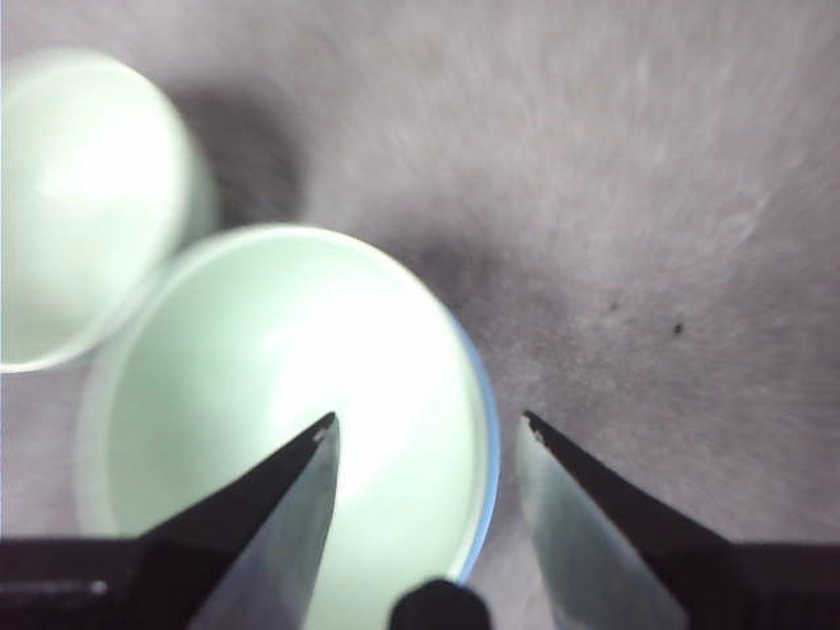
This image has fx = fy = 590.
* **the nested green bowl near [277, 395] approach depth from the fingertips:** 9.6 centimetres.
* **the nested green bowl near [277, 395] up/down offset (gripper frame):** 4.5 centimetres down.
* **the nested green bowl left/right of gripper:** Left.
